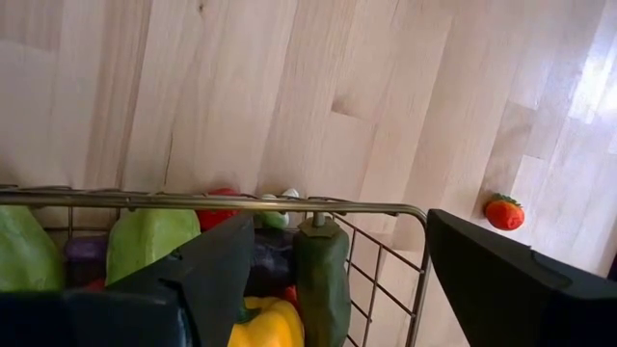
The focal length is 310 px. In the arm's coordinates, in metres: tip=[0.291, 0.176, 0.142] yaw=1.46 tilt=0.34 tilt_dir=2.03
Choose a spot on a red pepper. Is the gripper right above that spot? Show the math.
Red pepper: at (208, 218)
Where the gripper would land: (314, 205)
Offset right in the image ≈ -0.047 m
Offset up in the image ≈ -0.033 m
Image right, in the arm's axes = (cos(yaw), sin(yaw)) = (cos(1.46), sin(1.46)) = (0.111, 0.994)
Image up, in the arm's axes = (-sin(yaw), cos(yaw)) = (-0.994, 0.111)
Move = offset right × image right + offset up × image up = -0.047 × (0.111, 0.994) + (-0.033) × (-0.994, 0.111) = (0.028, -0.050) m
New position = tip + move = (0.291, 0.176) + (0.028, -0.050) = (0.319, 0.126) m
Length of the move = √(0.028² + (-0.050)²) = 0.057 m
Lined up (within 0.02 m)? 0.057 ≥ 0.02, so no
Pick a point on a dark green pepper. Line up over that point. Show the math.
Dark green pepper: at (320, 241)
Where the gripper would land: (314, 205)
Offset right in the image ≈ 0.019 m
Offset up in the image ≈ -0.038 m
Image right, in the arm's axes = (cos(yaw), sin(yaw)) = (cos(1.46), sin(1.46)) = (0.111, 0.994)
Image up, in the arm's axes = (-sin(yaw), cos(yaw)) = (-0.994, 0.111)
Move = offset right × image right + offset up × image up = 0.019 × (0.111, 0.994) + (-0.038) × (-0.994, 0.111) = (0.040, 0.015) m
New position = tip + move = (0.291, 0.176) + (0.040, 0.015) = (0.331, 0.191) m
Length of the move = √(0.040² + 0.015²) = 0.043 m
Lined up before the move (within 0.02 m)? 0.043 ≥ 0.02, so no
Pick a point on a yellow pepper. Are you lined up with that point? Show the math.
Yellow pepper: at (268, 328)
Where the gripper would land: (314, 205)
Offset right in the image ≈ -0.014 m
Offset up in the image ≈ -0.088 m
Image right, in the arm's axes = (cos(yaw), sin(yaw)) = (cos(1.46), sin(1.46)) = (0.111, 0.994)
Image up, in the arm's axes = (-sin(yaw), cos(yaw)) = (-0.994, 0.111)
Move = offset right × image right + offset up × image up = -0.014 × (0.111, 0.994) + (-0.088) × (-0.994, 0.111) = (0.086, -0.024) m
New position = tip + move = (0.291, 0.176) + (0.086, -0.024) = (0.377, 0.152) m
Length of the move = √(0.086² + (-0.024)²) = 0.089 m
Lined up (within 0.02 m)? 0.089 ≥ 0.02, so no
